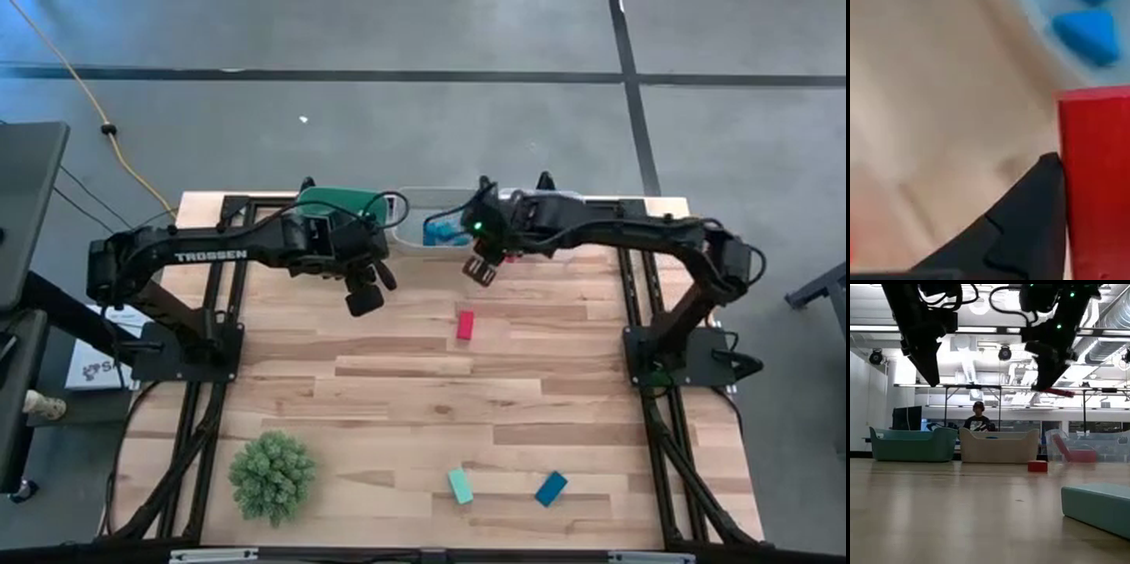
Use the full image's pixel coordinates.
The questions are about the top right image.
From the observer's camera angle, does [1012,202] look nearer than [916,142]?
Yes

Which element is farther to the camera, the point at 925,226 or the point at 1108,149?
the point at 925,226

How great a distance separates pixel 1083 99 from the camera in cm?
9.1

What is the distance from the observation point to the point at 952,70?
0.905 feet

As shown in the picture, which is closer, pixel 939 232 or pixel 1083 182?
pixel 1083 182

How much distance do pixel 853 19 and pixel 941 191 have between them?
0.347 ft

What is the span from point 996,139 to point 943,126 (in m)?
0.030

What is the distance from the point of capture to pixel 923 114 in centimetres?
27.3

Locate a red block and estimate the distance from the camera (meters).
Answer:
(1129, 142), 0.091 meters

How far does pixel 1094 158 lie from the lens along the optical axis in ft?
0.304

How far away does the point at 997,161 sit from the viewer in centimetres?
27.6

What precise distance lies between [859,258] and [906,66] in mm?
104

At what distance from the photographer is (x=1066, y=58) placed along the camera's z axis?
0.857 feet

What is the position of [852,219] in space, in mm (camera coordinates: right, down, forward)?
(-69, 40, 268)

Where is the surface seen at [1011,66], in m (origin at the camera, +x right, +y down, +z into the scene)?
(0.013, -0.043, 0.279)

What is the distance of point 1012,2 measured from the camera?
0.281 metres

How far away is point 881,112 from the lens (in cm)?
27.1
